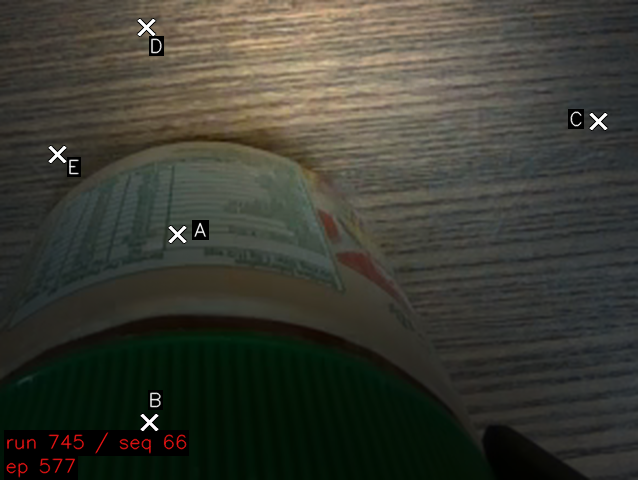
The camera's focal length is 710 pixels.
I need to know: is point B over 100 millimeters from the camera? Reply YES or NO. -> NO
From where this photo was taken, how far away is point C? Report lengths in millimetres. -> 131 millimeters
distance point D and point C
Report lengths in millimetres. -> 80 millimeters
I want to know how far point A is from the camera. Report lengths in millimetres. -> 85 millimeters
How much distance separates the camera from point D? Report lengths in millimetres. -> 111 millimeters
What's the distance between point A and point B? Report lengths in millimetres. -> 31 millimeters
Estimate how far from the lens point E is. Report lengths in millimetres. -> 118 millimeters
